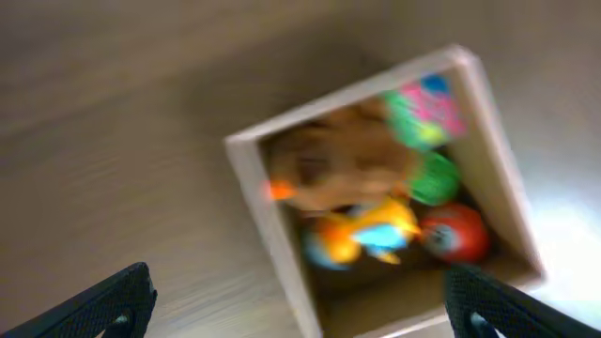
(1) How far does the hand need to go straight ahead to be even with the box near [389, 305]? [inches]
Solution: 5.1 inches
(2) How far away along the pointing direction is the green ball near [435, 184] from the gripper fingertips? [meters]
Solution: 0.199 meters
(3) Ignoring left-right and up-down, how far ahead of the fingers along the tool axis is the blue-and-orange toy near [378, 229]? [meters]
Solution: 0.165 meters
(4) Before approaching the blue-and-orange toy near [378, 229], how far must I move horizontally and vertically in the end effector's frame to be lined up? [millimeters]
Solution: Right 72 millimeters; down 106 millimeters
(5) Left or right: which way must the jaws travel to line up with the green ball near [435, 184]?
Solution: Right
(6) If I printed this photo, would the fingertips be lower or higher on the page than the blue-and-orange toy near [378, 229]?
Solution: Lower
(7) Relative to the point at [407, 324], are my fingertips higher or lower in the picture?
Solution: Higher
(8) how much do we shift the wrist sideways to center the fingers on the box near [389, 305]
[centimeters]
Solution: Right 8.1 centimeters
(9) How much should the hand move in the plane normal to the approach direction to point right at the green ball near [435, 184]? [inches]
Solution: Right 5.2 inches; down 3.0 inches
